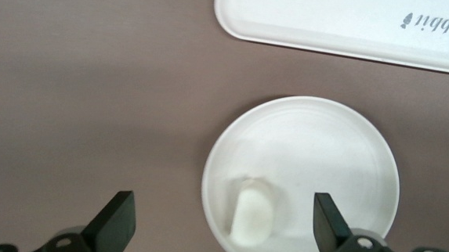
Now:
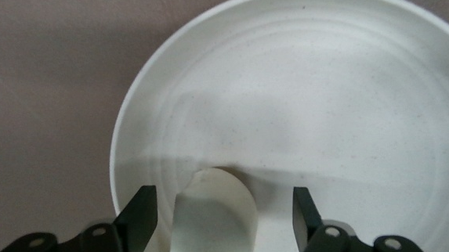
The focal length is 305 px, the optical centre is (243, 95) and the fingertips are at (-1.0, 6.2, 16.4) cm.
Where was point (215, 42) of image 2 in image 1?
[259, 116]
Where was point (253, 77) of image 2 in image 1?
[275, 133]
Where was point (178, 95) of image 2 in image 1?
[237, 140]
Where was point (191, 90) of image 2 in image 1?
[244, 138]
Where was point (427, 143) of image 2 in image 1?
[359, 168]
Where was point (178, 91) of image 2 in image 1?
[238, 138]
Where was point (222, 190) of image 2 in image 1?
[260, 189]
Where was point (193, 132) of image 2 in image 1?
[243, 159]
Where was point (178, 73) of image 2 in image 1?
[240, 130]
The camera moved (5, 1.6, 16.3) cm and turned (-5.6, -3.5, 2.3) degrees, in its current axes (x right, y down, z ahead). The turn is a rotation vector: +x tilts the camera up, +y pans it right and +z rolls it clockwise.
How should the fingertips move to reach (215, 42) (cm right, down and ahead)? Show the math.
Match in image 1: (259, 116)
Lens distortion: small
With the camera's turn undone = (259, 116) rotated by (5.6, 3.5, -2.3) degrees = (278, 85)
Shift in x = 278 − 215 = 63 px
Pixels from centre = 278 − 243 = 35 px
Depth = (focal length × move right − pixels from centre × move ahead) ÷ shift = (305 × 5 − 35 × 16.3) ÷ 63 = (1525 − 570.5) ÷ 63 = 954.5 ÷ 63 = 15.2 cm
Right of the camera = (x − centre x) × depth ÷ focal length = (215 − 243) × 15.2 ÷ 305 = -1.4 cm
Down from the camera = (y − centre y) × depth ÷ focal length = (42 − 95) × 15.2 ÷ 305 = -2.6 cm
Offset = (right, down, depth) − fingertips = (-1.4, -2.6, 15.2) − (-1.0, 6.2, 16.4) = (-0.4, -8.8, -1.2) cm
Between the fingers? no
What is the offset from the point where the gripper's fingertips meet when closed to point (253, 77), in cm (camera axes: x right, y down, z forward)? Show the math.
Match in image 1: (275, 133)
Lens distortion: small
With the camera's turn undone = (275, 133) rotated by (5.6, 3.5, -2.3) degrees = (295, 102)
Shift in x = 295 − 253 = 42 px
Pixels from centre = 295 − 243 = 52 px
Depth = (focal length × move right − pixels from centre × move ahead) ÷ shift = (305 × 5 − 52 × 16.3) ÷ 42 = (1525 − 847.6) ÷ 42 = 677.4 ÷ 42 = 16.1 cm
Right of the camera = (x − centre x) × depth ÷ focal length = (253 − 243) × 16.1 ÷ 305 = 0.5 cm
Down from the camera = (y − centre y) × depth ÷ focal length = (77 − 95) × 16.1 ÷ 305 = -1.0 cm
Offset = (right, down, depth) − fingertips = (0.5, -1.0, 16.1) − (-1.0, 6.2, 16.4) = (1.5, -7.2, -0.3) cm
Between the fingers? no
